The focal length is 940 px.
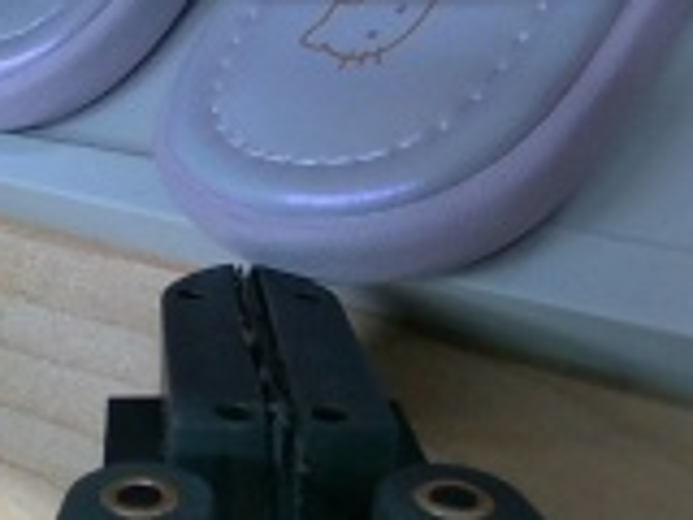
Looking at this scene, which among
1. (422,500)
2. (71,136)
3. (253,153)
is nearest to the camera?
(422,500)

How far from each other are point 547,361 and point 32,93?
0.083m

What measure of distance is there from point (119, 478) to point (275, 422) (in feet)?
0.047

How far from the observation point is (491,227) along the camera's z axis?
4.21 inches

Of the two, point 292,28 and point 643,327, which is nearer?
point 643,327

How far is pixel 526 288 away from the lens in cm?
10.6

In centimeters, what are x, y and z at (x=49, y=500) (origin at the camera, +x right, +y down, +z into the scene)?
(-4.0, 3.3, 12.2)

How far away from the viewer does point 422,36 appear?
11.8 cm

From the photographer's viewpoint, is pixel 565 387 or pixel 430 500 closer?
pixel 430 500

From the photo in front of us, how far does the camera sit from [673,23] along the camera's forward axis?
4.58 inches

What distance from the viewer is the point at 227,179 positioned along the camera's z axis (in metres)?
0.121

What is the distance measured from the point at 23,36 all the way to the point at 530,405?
0.089 m

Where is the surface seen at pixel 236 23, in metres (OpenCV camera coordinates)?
(-0.016, -0.033, 0.134)

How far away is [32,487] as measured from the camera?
0.408ft

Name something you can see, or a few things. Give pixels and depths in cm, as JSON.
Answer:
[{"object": "pink sandal", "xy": [417, 71], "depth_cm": 11.6}]

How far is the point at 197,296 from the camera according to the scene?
0.108 metres

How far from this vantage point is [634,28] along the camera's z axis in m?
0.113

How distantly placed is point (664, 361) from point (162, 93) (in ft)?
0.265
